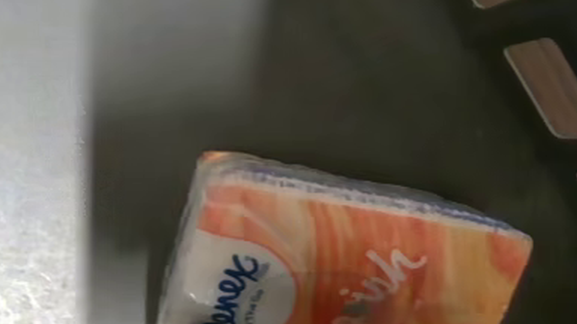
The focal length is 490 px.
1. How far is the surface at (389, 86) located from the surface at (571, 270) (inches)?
Estimated: 2.8 inches.
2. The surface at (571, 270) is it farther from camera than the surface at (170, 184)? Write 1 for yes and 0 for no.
1
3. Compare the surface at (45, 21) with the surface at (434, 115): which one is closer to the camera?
The surface at (45, 21) is nearer.
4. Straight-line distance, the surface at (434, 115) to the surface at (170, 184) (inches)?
Approximately 2.7 inches.
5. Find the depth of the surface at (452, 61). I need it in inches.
Approximately 5.0 inches.
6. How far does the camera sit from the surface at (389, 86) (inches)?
5.0 inches, roughly.
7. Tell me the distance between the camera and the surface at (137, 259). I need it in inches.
Roughly 4.5 inches.
